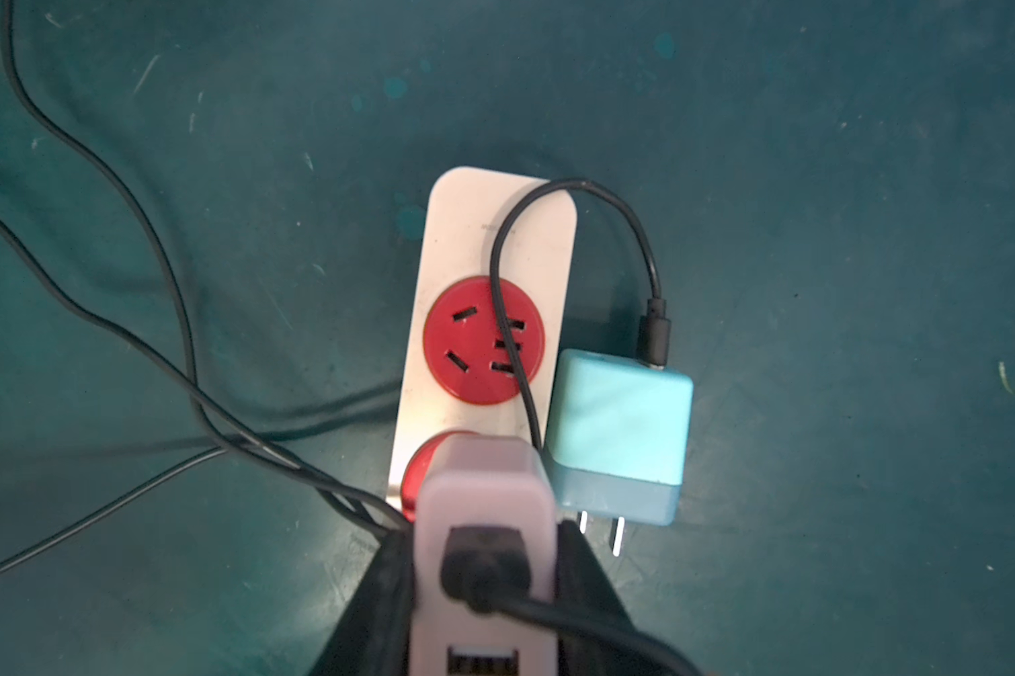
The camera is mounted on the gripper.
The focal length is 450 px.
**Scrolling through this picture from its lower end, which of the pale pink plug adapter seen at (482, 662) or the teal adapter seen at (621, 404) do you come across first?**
The pale pink plug adapter

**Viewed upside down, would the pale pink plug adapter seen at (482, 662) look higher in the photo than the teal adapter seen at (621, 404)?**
Yes

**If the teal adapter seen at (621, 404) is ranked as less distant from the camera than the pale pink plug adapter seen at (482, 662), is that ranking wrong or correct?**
Wrong

